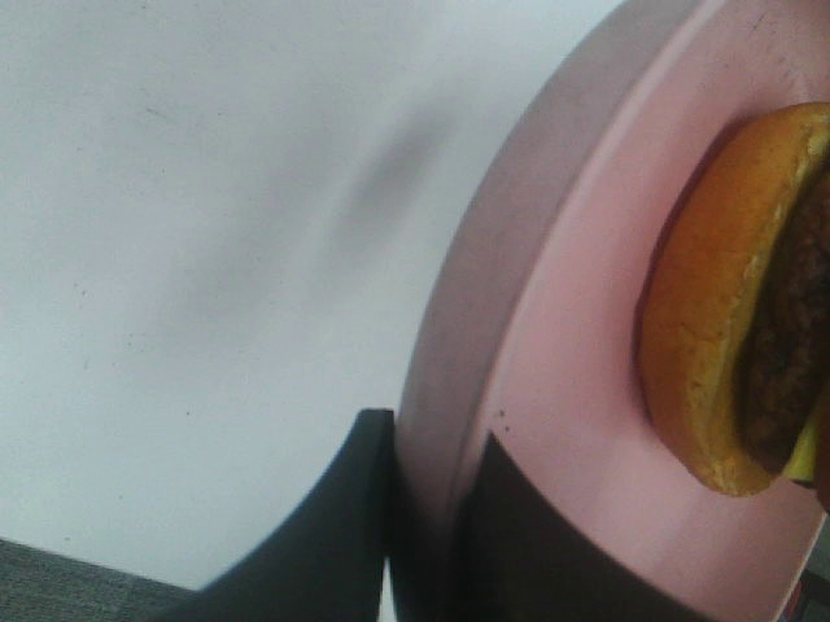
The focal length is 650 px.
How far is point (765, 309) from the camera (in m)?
0.133
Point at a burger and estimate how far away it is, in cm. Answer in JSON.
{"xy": [739, 305], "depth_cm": 13.0}
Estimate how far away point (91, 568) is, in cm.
22.2
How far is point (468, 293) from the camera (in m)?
0.085
